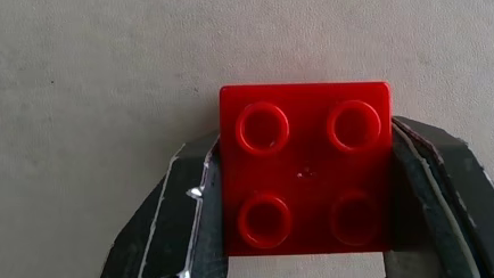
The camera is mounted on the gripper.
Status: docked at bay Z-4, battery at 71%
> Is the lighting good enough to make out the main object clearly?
Yes, the lighting is good enough to see the main object clearly.
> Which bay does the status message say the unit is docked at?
It is docked at bay Z-4.
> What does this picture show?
A red plastic block with four round studs sits between two dark gripper fingers above a plain greyish surface.
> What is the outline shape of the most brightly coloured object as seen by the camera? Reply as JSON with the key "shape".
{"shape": "square"}
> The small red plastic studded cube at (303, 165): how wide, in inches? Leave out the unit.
1.2
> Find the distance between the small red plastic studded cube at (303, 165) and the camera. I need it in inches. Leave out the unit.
3.2
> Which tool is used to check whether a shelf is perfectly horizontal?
A spirit level
